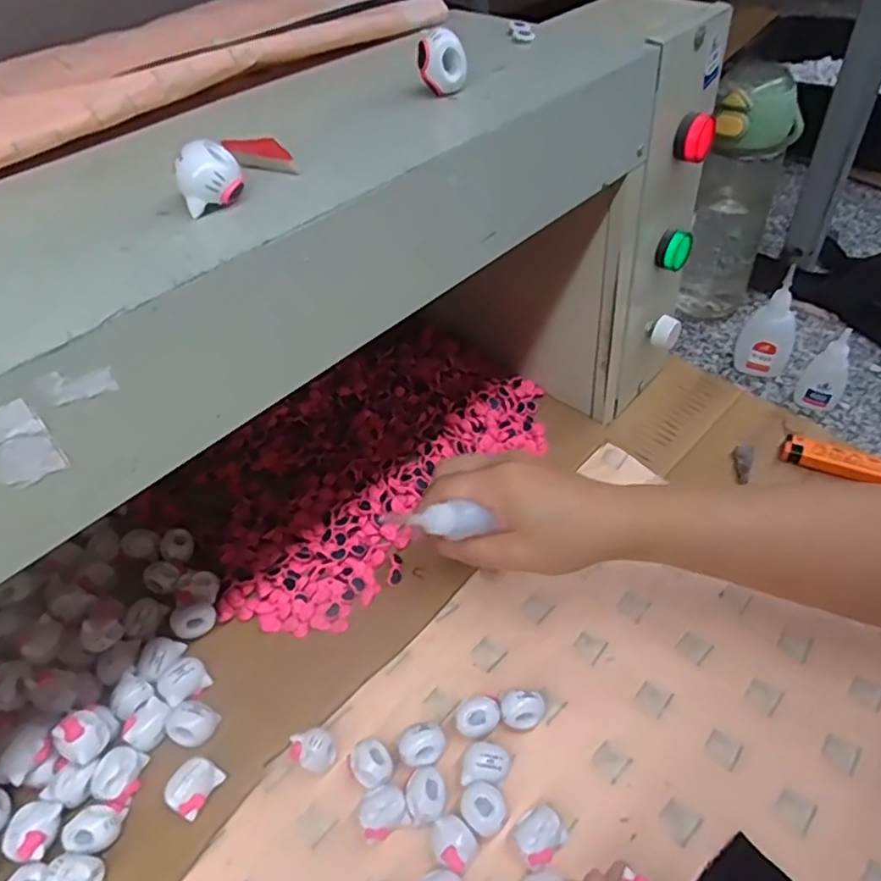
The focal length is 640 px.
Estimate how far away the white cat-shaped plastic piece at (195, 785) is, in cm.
33.4
